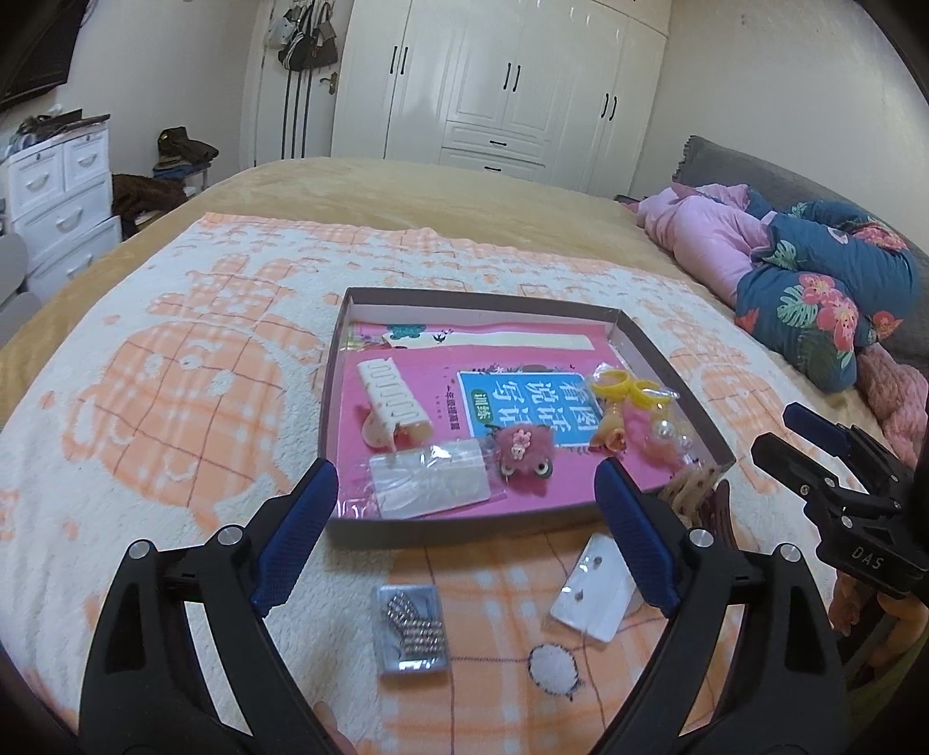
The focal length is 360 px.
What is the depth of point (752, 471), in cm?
25.1
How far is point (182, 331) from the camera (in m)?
0.266
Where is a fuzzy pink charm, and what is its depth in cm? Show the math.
Location: (527, 446)
Opposite edges: (524, 424), (524, 474)
Size in the image = 474 - 424 = 50 px
True size ~ 3.1 cm
Depth = focal length * true size / size in the image = 360 * 3.1 / 50 = 22.3 cm
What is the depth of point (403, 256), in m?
0.467
